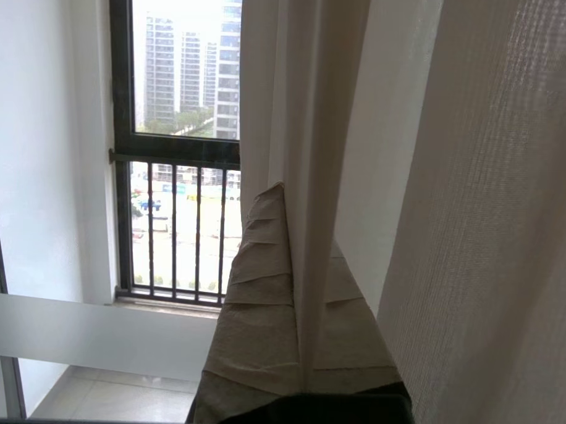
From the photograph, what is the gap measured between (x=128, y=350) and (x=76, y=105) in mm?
1661

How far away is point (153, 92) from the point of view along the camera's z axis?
1.863 m

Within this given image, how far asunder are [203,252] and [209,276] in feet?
0.456

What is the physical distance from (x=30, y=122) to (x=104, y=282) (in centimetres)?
90.4

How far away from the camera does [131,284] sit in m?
2.105

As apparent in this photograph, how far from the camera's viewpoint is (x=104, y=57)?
5.631 feet

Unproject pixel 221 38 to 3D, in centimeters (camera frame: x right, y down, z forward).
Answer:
(-27.4, -76.5, 177.1)

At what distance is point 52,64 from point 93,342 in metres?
1.533

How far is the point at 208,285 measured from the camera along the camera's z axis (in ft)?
6.922

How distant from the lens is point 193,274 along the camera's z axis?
2.093m

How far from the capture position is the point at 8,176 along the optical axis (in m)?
1.324

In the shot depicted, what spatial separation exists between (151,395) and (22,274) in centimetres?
78.7

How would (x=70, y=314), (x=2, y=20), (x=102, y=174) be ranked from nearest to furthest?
(x=70, y=314)
(x=2, y=20)
(x=102, y=174)

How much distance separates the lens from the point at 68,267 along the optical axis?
176.0cm

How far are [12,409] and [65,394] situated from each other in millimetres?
367

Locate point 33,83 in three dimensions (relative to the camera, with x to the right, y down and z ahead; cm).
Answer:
(-91.7, -47.4, 141.1)

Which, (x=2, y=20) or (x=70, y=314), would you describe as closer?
(x=70, y=314)

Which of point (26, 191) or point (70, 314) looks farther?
point (26, 191)

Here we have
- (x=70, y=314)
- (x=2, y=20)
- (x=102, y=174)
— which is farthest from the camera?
(x=102, y=174)

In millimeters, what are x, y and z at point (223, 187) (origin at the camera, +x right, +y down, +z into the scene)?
(-291, -115, 1935)

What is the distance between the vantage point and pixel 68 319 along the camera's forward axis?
36.1 cm

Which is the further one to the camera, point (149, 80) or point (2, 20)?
point (149, 80)

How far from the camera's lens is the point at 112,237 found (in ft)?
6.419
